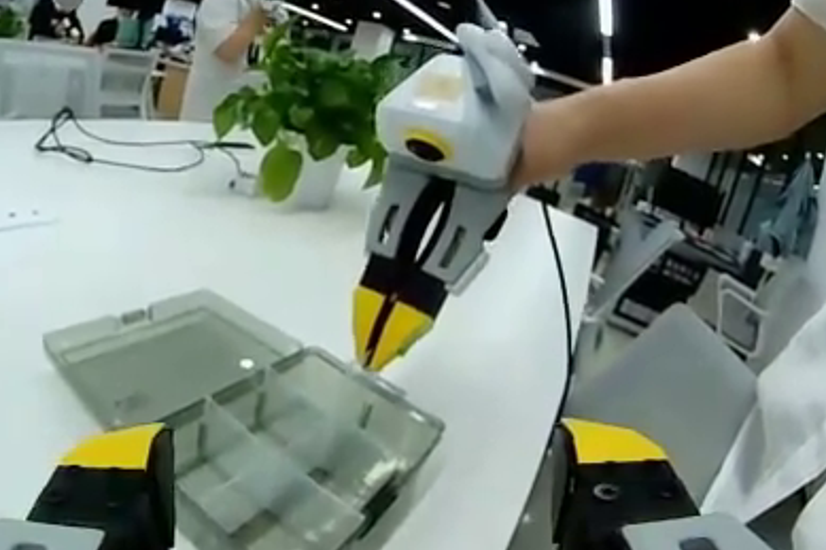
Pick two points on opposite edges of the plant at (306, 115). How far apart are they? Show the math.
Actual size ≈ 25.9 cm
Edge pixels: (281, 200), (326, 52)
Apparent size = √((326 - 281)² + (200 - 52)²) = 155 px
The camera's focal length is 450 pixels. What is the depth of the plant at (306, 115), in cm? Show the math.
Depth = focal length × actual size / apparent size = 450 × 25.9 / 155 = 75.2 cm
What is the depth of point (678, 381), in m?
0.275
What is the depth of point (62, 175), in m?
0.598
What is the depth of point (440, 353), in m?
0.447
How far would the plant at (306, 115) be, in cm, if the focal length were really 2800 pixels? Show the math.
Depth = focal length × actual size / apparent size = 2800 × 25.9 / 155 = 467.9 cm
